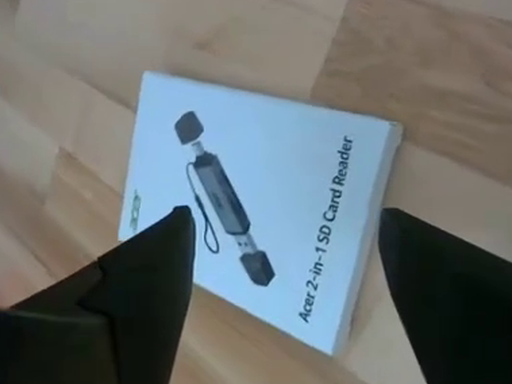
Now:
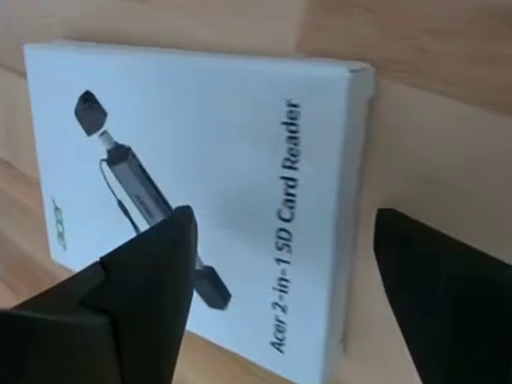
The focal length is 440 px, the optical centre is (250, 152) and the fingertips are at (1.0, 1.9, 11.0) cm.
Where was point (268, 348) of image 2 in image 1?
[296, 317]
